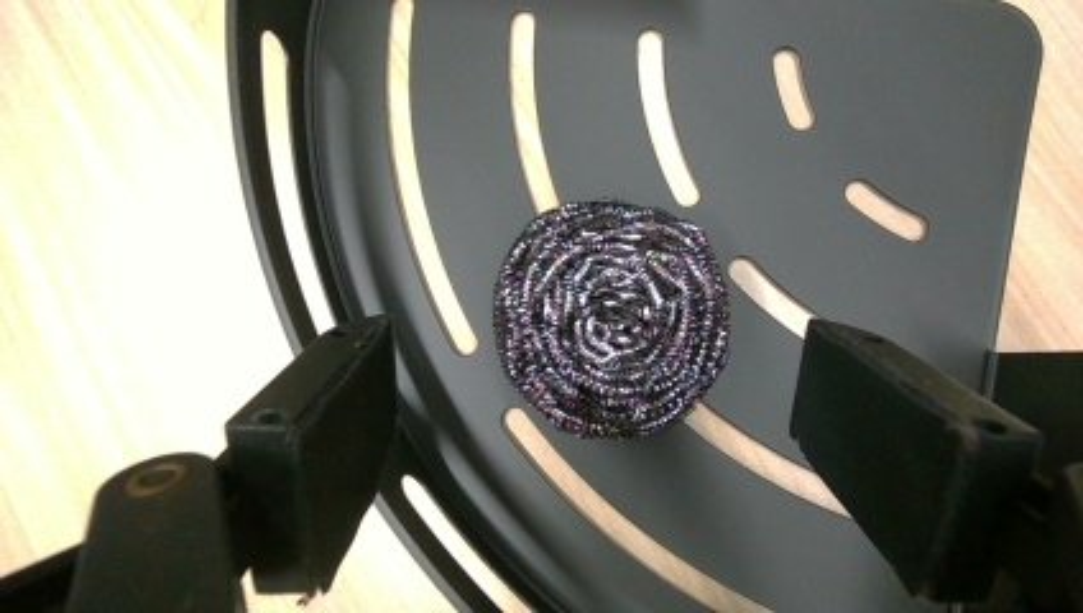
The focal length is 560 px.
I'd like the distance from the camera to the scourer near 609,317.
Approximately 12.9 cm.
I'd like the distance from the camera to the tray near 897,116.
Approximately 16.0 cm.
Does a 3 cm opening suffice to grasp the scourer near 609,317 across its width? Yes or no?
no
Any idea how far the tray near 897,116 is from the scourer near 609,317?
I get 11.0 cm.
